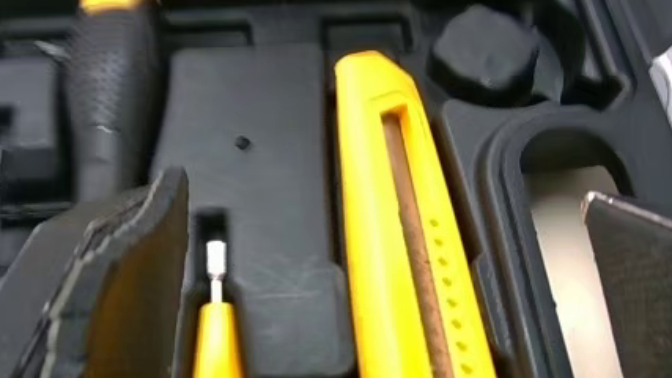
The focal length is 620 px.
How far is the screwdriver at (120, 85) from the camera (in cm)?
15.0
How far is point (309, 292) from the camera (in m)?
0.134
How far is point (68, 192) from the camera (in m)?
0.152
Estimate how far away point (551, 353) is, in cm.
12.5
